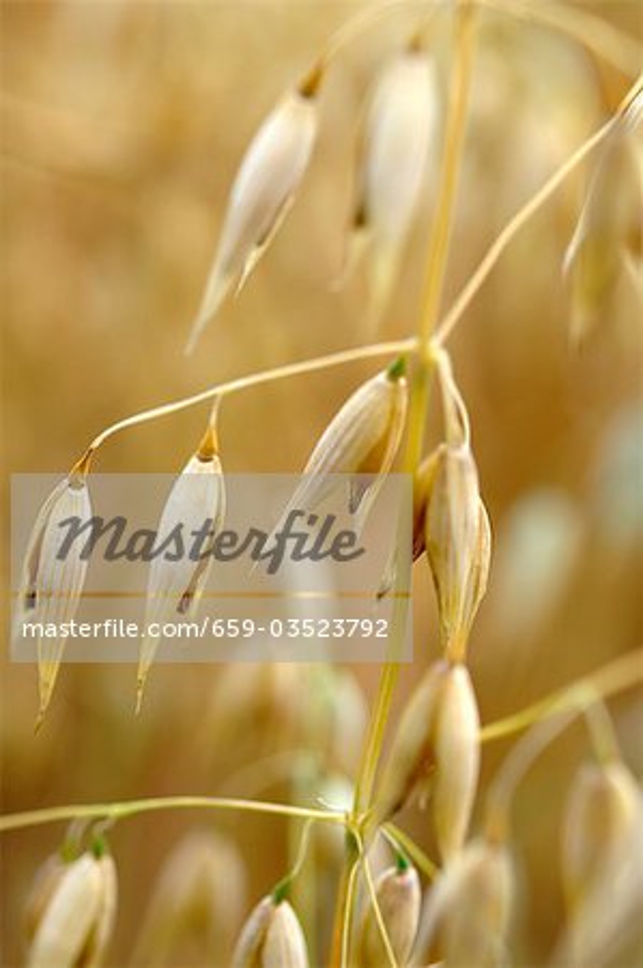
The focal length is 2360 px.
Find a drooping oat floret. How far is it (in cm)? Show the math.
Location: (261, 194)
Edge pixels: (190, 351), (319, 67)
Apparent size = √((319 - 190)² + (351 - 67)²) = 312 px
Actual size ≈ 2.3 cm
Distance = focal length · actual size / apparent size = 2360 · 2.3 / 312 = 17.4 cm
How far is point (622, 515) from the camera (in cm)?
24.9
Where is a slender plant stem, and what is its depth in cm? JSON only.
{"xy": [411, 850], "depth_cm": 17.1}
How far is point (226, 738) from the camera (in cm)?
22.3
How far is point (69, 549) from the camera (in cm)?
16.7
